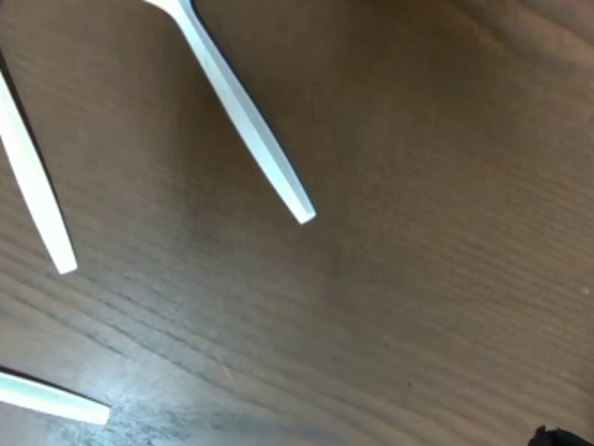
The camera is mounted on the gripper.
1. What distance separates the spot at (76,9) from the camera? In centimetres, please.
Roughly 23.7 centimetres.
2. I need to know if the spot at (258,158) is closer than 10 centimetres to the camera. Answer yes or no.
No.
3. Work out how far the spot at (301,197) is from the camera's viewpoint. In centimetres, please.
Roughly 24.9 centimetres.
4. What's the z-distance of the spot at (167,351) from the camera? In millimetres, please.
Roughly 242 millimetres.
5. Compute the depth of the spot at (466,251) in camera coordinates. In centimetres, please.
Roughly 25.8 centimetres.
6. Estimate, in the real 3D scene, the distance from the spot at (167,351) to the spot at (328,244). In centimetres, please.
Roughly 8.3 centimetres.
